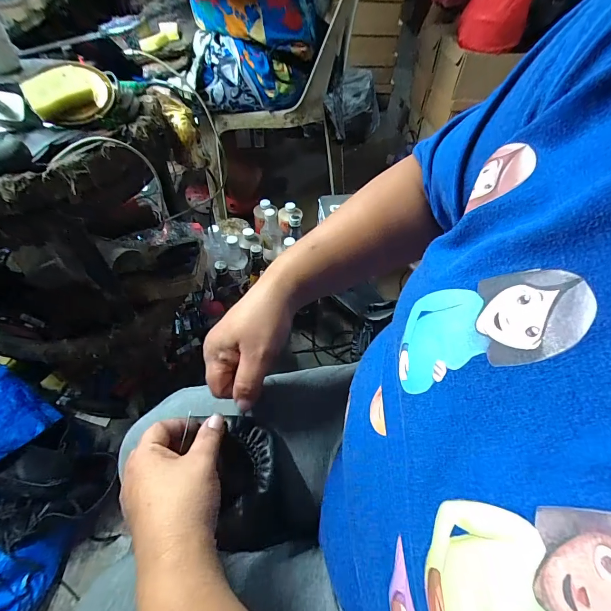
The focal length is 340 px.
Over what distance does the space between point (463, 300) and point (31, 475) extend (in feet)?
2.399

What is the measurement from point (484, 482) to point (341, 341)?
30.56 inches

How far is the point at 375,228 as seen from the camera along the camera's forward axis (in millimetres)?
310

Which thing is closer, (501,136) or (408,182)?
(501,136)

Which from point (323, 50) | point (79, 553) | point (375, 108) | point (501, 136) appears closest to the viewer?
point (501, 136)

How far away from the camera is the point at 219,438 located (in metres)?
0.281

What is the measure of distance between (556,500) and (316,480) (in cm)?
23.3

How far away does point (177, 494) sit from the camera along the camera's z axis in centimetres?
22.1

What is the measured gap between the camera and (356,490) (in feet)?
0.733

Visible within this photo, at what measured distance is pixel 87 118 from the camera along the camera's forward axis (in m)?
0.415

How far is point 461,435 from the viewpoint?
0.477ft

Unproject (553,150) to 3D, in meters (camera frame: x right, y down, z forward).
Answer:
(0.122, -0.076, 0.168)

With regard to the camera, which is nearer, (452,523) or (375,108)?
(452,523)

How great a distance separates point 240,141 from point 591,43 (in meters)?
1.510

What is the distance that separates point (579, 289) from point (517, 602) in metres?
0.113

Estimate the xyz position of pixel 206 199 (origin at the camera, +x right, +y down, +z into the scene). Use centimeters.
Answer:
(-33.9, -36.5, 117.0)

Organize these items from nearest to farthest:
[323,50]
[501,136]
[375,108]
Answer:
[501,136], [323,50], [375,108]

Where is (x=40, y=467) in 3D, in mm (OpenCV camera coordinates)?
(-450, 274, 578)

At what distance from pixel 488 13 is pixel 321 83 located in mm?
402

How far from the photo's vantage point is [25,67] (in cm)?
46.8

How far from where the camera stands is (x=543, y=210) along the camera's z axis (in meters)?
0.159

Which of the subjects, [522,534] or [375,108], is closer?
[522,534]

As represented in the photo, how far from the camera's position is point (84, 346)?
22.07 inches
